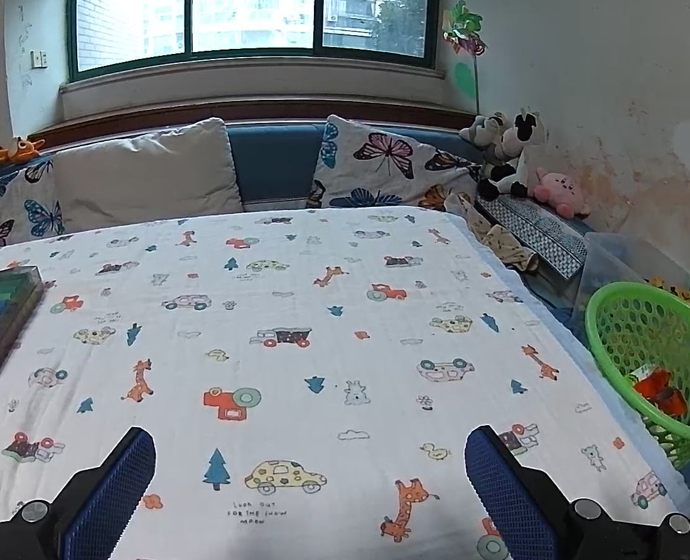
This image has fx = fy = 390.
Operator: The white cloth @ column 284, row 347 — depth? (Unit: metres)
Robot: 0.340
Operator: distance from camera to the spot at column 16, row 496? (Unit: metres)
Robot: 0.164
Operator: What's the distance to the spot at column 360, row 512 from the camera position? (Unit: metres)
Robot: 0.209
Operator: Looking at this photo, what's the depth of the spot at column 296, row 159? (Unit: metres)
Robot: 1.275
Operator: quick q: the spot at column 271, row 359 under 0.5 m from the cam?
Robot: yep
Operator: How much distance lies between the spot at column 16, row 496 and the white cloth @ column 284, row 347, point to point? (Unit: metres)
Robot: 0.263
